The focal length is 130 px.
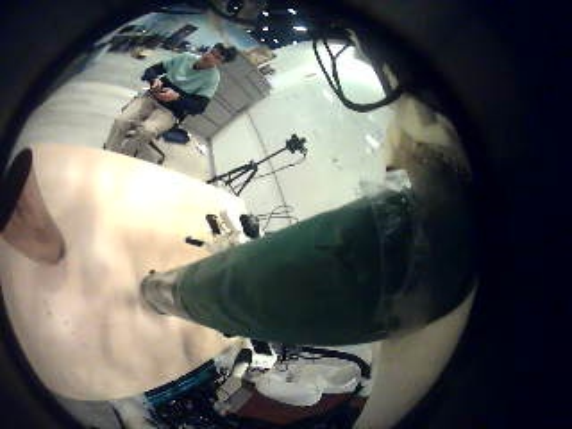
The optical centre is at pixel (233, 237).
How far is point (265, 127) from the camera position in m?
1.292

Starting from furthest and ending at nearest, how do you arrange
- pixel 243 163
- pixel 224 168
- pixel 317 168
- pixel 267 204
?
pixel 224 168 → pixel 243 163 → pixel 267 204 → pixel 317 168

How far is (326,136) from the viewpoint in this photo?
877mm

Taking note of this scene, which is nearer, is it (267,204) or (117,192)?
(117,192)

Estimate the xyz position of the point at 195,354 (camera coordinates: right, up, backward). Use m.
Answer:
(-0.138, -0.401, -0.352)

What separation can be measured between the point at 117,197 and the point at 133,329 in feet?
1.238

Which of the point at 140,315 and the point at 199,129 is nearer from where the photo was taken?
the point at 140,315

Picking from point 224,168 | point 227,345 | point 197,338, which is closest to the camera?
point 197,338

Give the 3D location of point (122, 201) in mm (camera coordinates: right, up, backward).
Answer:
(-341, 111, -316)

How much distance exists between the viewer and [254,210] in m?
1.361

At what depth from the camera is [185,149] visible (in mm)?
1543

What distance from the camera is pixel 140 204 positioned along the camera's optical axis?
0.363 metres

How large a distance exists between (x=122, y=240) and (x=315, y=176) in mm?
1325

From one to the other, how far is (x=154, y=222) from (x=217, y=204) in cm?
35.0

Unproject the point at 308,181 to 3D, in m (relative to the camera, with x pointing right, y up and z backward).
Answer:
(0.630, 0.495, -1.024)

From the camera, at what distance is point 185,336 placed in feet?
1.159

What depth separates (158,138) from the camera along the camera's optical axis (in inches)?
47.94

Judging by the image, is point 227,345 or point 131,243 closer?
point 131,243

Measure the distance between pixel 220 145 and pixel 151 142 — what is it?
3.680ft

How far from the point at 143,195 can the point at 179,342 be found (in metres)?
0.489

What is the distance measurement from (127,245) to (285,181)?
4.170 feet

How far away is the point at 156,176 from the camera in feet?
1.410

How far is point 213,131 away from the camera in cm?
185.3
